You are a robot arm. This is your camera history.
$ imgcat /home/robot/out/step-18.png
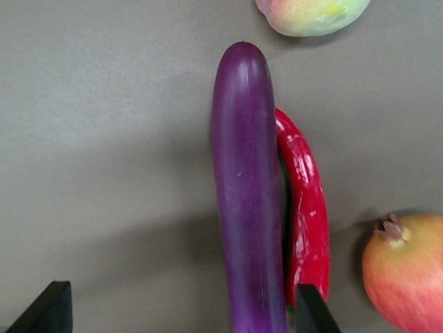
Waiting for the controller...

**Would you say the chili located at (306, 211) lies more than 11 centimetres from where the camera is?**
yes

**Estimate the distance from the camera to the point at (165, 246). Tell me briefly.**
About 26.9 centimetres from the camera.

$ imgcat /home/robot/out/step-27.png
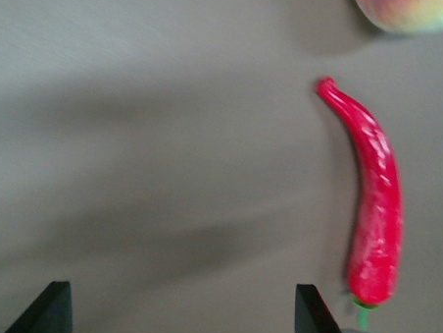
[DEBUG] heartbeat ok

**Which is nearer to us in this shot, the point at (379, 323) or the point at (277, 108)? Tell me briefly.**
It looks like the point at (277, 108) is nearer.

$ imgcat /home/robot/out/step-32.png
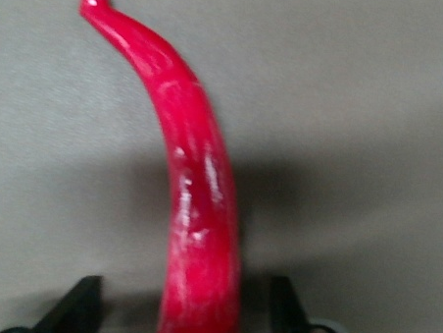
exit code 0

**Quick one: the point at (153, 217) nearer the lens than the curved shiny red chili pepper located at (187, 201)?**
no

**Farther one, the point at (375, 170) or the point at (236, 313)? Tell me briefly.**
Farther: the point at (375, 170)

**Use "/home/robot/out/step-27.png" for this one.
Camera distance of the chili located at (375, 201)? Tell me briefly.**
It's roughly 25.8 centimetres from the lens.

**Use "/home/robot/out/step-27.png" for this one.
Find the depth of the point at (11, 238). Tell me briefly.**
21.0 centimetres.

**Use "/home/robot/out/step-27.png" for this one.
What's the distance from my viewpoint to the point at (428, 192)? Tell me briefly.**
It's about 29.8 centimetres away.

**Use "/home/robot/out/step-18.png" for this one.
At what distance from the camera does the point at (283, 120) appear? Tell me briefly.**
Approximately 25.4 centimetres.

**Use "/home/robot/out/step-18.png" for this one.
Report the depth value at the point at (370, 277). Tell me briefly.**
Depth: 26.2 centimetres.

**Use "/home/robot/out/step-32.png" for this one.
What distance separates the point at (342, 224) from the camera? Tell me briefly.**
That's 15.7 centimetres.

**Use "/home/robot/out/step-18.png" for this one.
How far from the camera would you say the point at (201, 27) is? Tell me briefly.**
Roughly 25.2 centimetres.

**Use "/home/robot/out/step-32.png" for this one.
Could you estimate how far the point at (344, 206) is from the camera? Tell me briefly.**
About 15.7 centimetres from the camera.

